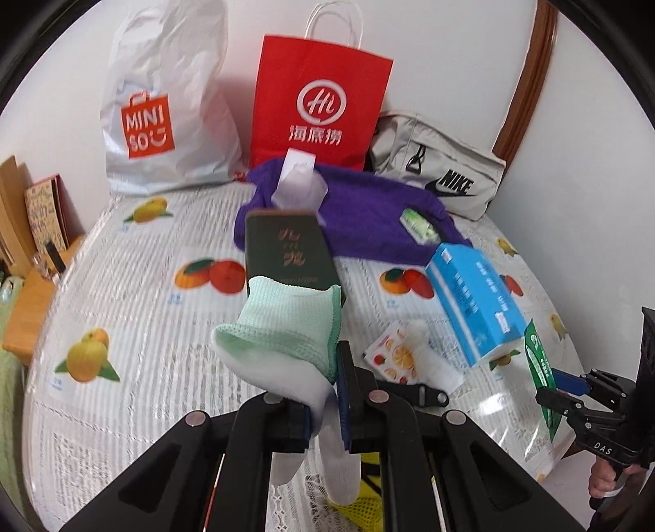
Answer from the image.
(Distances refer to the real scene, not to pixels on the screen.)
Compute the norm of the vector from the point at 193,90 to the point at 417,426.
roughly 0.396 m
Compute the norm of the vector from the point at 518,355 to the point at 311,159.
roughly 0.456 m
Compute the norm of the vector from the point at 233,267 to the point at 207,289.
roughly 0.044 m
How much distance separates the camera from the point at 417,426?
roughly 0.063 m
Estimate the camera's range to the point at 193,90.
roughly 0.225 m
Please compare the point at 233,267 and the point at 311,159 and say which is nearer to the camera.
the point at 233,267
